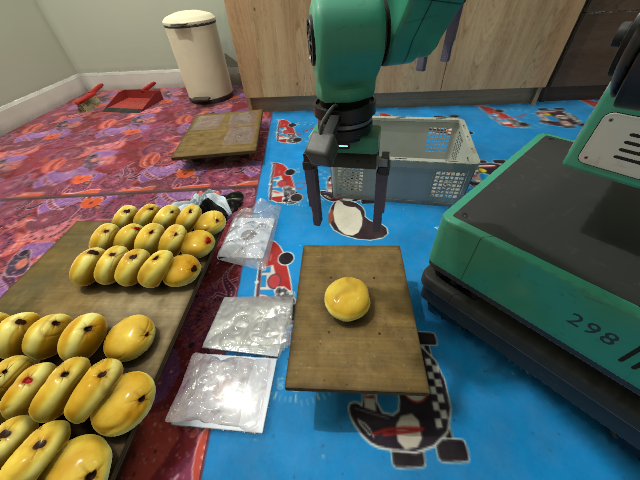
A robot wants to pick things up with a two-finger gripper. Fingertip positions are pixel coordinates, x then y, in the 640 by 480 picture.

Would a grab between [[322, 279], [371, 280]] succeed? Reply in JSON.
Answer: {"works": false, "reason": "slips"}

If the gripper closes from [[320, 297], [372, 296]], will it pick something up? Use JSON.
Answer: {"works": true}

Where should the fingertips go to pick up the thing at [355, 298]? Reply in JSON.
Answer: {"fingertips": [[320, 302], [373, 303]]}

